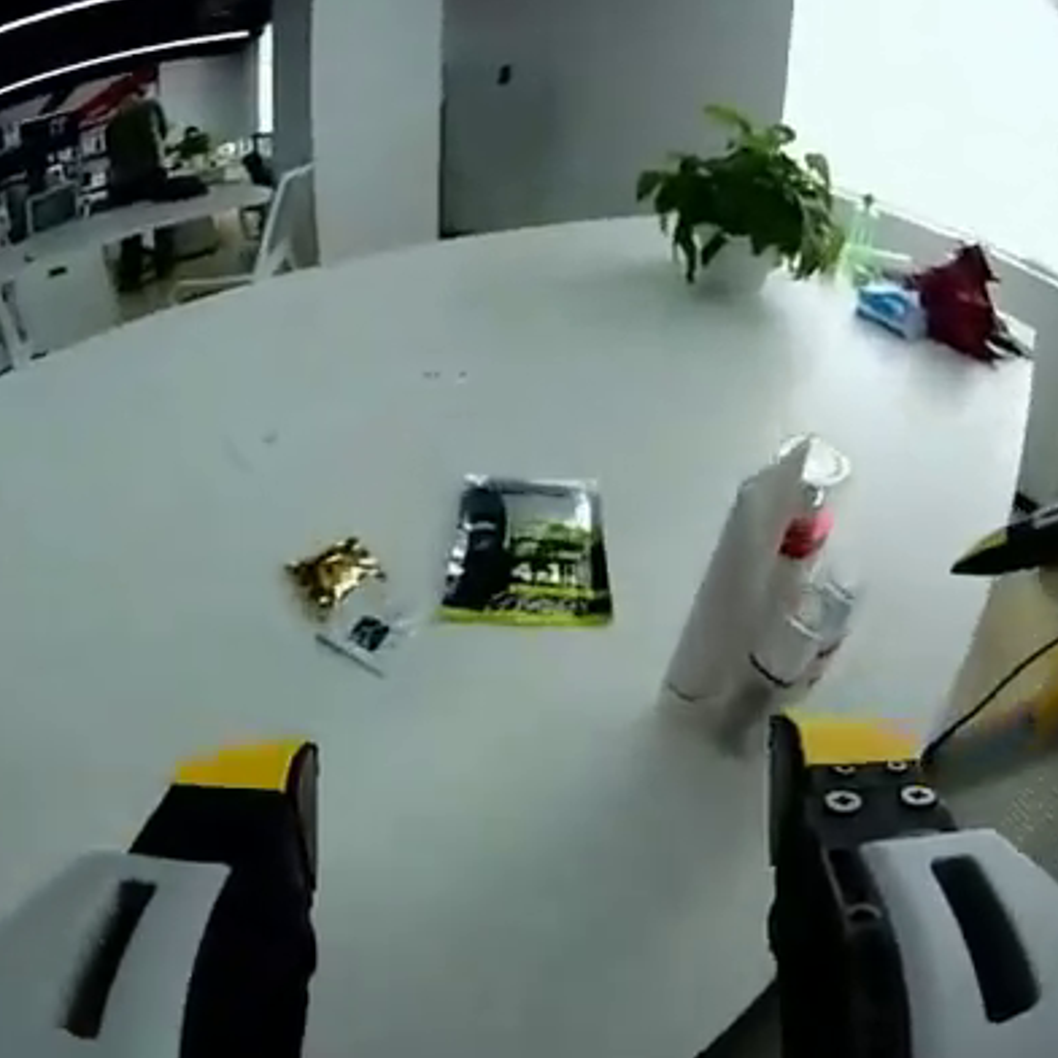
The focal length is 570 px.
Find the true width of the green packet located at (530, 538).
Just about 117mm.

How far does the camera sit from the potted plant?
Looks like 853mm.

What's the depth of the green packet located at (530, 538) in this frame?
I'd say 439mm.

